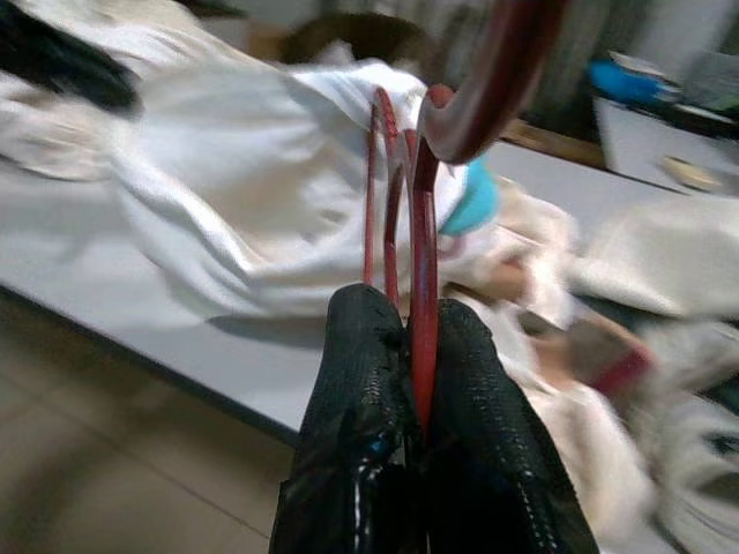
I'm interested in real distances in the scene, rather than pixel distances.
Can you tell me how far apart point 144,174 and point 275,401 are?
0.500ft

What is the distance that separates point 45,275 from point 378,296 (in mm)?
335

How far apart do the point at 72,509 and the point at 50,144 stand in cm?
72.1

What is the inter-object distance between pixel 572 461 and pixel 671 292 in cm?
19.5

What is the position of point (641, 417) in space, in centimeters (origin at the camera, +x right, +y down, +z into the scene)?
(16.1, 8.3, 27.3)

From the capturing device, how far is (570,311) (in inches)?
15.26

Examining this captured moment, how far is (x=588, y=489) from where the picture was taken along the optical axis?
23.8cm

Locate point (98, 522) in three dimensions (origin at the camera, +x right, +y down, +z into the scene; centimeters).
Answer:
(-48.4, 44.2, 83.9)

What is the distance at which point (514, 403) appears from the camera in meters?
0.063

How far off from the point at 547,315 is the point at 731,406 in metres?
0.118

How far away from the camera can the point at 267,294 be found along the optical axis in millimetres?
272

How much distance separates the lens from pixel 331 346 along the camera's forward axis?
0.073 m

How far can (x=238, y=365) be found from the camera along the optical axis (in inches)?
11.15

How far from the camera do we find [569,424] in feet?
0.856

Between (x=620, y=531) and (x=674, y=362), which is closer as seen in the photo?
(x=620, y=531)

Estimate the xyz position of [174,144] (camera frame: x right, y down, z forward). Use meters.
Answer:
(-0.119, -0.081, 0.287)

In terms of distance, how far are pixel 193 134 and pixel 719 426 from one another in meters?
0.340

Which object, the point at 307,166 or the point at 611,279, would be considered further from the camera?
the point at 611,279

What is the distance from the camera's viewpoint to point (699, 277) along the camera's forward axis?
0.359 m

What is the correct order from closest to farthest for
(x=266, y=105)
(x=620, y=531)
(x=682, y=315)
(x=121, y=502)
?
(x=620, y=531) < (x=266, y=105) < (x=682, y=315) < (x=121, y=502)

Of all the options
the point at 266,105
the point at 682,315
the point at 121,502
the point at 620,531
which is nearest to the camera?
the point at 620,531

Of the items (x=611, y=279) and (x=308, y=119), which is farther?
(x=611, y=279)

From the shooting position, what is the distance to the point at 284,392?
0.902ft
